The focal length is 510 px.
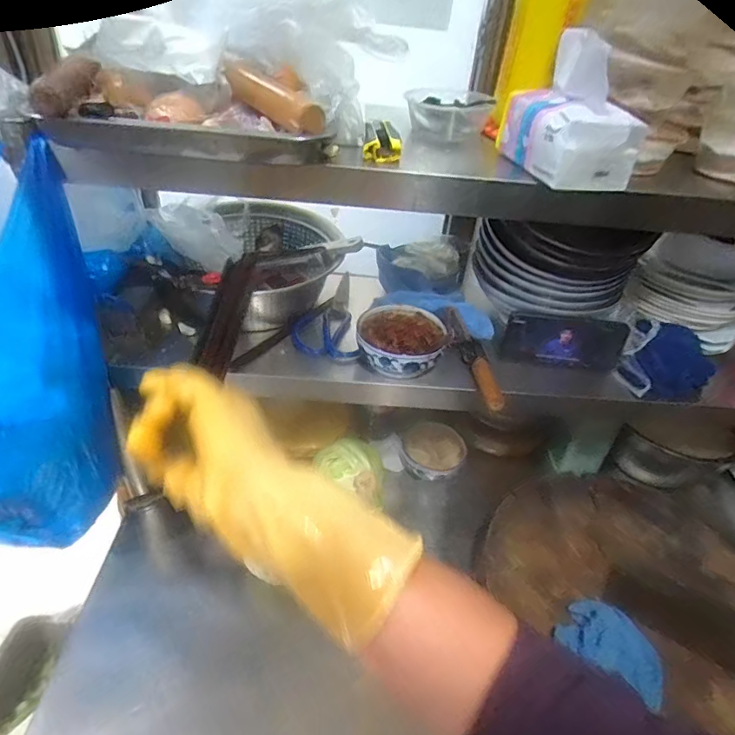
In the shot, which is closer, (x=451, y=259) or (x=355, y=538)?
(x=355, y=538)

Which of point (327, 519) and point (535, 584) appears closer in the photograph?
point (327, 519)

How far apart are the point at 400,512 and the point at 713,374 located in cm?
56.1

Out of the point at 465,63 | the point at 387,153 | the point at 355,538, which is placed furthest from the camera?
the point at 465,63

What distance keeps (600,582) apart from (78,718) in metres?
0.71

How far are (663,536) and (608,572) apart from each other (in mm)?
135

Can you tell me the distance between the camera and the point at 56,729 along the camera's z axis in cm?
58.9

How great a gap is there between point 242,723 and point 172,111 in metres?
0.69

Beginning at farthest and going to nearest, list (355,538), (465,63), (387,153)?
(465,63)
(387,153)
(355,538)

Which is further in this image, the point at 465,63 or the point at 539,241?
the point at 465,63

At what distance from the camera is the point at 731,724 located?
25.44 inches

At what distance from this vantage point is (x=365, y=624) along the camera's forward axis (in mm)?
351

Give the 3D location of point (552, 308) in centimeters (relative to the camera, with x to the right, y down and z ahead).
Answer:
(24.9, -7.9, 68.2)

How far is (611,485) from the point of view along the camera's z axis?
2.881ft

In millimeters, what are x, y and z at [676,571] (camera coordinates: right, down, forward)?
(461, 304, 755)

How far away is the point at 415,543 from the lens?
0.36 m

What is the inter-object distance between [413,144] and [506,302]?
0.824ft

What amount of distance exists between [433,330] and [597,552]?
16.98 inches

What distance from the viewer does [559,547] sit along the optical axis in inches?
30.56

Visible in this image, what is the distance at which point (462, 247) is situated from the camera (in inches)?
32.98

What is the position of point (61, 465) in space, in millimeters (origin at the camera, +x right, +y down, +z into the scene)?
(-356, 114, 588)

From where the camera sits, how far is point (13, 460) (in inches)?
22.13

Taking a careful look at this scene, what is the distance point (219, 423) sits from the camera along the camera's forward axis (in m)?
0.37
